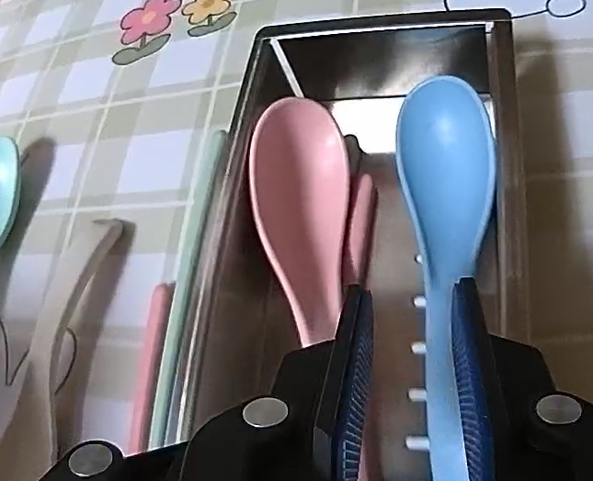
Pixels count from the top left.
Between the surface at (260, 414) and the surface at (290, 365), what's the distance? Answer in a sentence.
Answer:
Going straight from the surface at (260, 414) to the surface at (290, 365) covers 1.6 centimeters.
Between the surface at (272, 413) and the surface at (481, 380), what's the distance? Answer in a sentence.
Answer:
Going straight from the surface at (272, 413) to the surface at (481, 380) covers 3.3 centimeters.
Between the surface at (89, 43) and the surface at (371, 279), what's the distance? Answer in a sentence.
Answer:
Going straight from the surface at (89, 43) to the surface at (371, 279) covers 23.7 centimeters.
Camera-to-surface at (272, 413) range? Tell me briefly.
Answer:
The surface at (272, 413) is at a depth of 8.5 centimeters.
